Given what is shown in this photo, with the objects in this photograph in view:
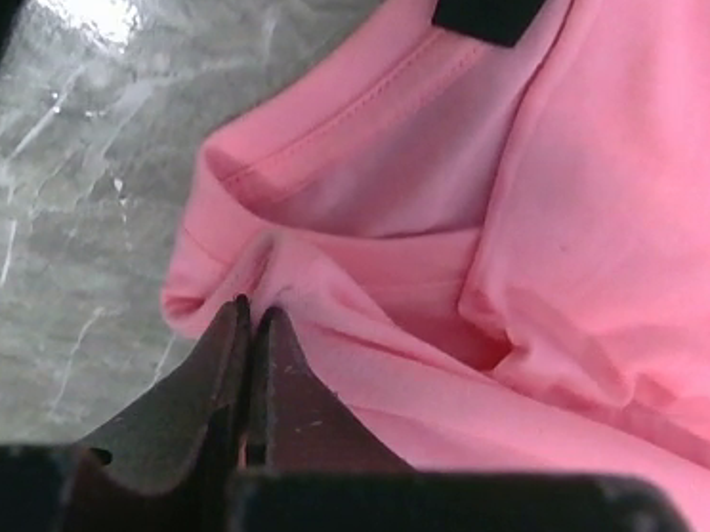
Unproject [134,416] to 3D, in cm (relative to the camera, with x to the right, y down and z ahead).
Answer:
(-2.7, 1.8, 8.9)

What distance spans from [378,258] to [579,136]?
0.06 meters

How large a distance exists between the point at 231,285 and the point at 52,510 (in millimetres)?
144

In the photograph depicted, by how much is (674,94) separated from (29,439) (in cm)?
19.6

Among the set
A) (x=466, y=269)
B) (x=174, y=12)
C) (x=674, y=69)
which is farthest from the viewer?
(x=466, y=269)

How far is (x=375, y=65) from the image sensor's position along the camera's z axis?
16.2 cm

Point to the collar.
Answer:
(254, 313)

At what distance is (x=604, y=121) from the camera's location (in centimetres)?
17.7

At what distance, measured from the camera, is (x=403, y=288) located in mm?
193

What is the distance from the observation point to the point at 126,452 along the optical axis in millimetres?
75

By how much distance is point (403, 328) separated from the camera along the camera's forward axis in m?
0.20

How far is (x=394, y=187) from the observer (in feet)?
0.58

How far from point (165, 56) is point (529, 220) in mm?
95

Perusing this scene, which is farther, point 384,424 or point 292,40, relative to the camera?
point 384,424

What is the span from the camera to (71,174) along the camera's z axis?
168 millimetres

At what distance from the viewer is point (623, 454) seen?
0.751 ft

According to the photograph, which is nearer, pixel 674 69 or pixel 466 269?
pixel 674 69

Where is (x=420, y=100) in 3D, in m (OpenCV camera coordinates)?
(0.014, -0.037, 0.167)
